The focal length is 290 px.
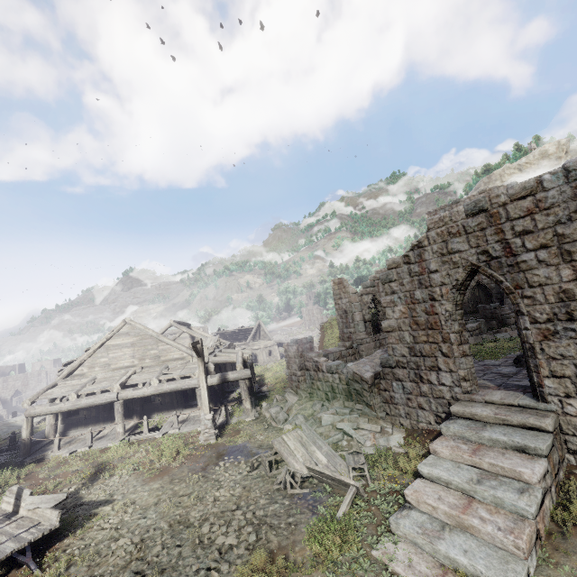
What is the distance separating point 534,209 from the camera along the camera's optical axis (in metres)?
7.59

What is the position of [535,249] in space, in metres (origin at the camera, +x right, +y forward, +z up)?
(6.51, 7.62, 1.04)

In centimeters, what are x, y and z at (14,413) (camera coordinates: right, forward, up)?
(-3355, 3538, -1531)

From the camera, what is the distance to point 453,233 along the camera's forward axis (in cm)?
921

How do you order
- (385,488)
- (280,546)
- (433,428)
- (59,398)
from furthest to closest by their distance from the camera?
(59,398)
(433,428)
(385,488)
(280,546)

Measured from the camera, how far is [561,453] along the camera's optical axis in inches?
284

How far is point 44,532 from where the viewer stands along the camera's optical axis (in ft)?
24.8

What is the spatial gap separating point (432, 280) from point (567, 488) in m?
6.02

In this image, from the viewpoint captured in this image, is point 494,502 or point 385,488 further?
point 385,488

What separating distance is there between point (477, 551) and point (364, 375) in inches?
251

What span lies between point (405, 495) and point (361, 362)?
19.4 ft

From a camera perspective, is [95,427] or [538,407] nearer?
[538,407]

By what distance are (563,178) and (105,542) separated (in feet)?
49.2

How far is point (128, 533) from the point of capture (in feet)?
25.9

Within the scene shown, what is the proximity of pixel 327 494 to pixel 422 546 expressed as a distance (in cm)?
286

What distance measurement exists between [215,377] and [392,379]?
31.2 ft

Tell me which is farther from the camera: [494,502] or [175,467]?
[175,467]

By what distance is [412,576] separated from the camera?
5422 millimetres

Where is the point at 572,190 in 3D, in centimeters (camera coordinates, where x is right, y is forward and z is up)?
(687, 699, 237)

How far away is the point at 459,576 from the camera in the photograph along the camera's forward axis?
5.29 m

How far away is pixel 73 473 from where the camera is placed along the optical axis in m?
12.3

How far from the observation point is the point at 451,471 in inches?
278

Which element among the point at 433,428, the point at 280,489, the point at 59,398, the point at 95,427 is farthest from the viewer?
the point at 95,427
